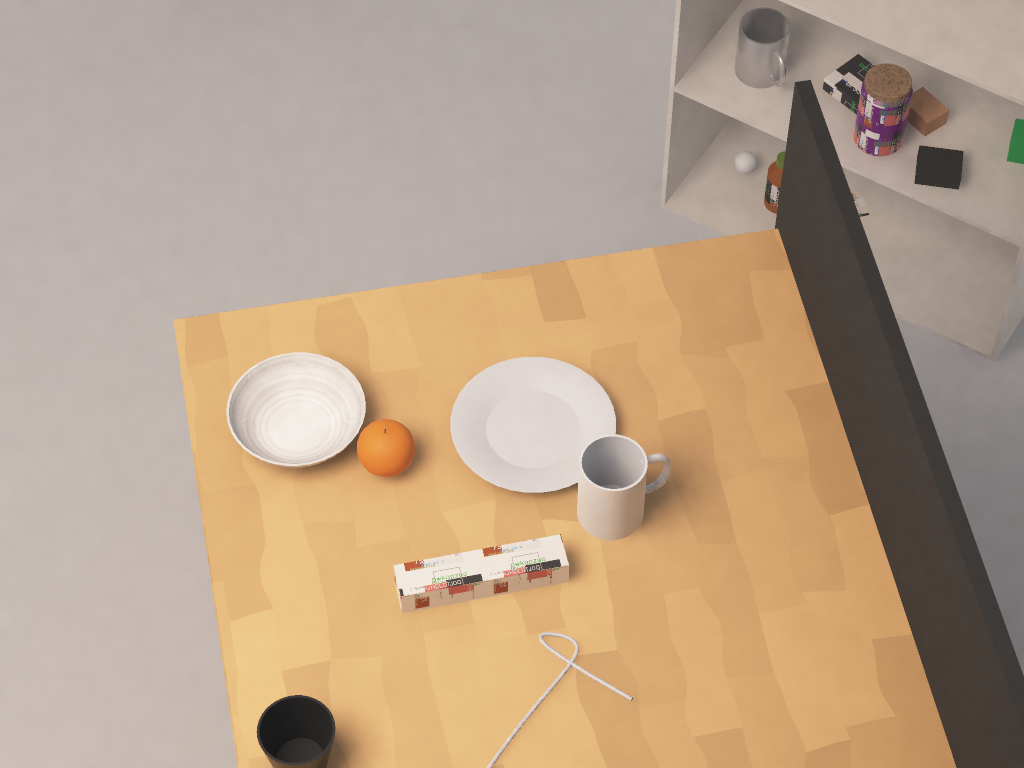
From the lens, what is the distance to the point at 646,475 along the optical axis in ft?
9.629

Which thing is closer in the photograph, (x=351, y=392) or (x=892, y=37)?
(x=351, y=392)

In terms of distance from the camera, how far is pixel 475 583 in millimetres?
2911

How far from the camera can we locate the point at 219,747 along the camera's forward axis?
3698 mm

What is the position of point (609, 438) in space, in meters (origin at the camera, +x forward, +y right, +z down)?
(2.951, 0.116, 0.065)

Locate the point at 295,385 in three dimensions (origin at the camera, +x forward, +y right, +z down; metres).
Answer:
(3.109, -0.271, 0.002)

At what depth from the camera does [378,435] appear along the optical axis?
300.0 centimetres

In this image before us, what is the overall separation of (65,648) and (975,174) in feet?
5.269

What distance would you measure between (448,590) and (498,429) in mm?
258

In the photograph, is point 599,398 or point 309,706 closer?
point 309,706

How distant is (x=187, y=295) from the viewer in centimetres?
419.5

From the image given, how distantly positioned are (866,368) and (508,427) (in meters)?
0.453

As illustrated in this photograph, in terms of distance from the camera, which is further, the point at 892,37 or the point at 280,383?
the point at 892,37

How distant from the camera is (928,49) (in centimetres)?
370.7

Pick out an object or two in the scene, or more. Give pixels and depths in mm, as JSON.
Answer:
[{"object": "box", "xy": [481, 573], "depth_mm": 2916}, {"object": "plate", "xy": [529, 423], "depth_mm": 3085}]

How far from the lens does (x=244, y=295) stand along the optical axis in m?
4.196

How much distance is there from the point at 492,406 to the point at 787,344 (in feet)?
1.273

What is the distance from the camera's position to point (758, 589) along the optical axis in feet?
9.680
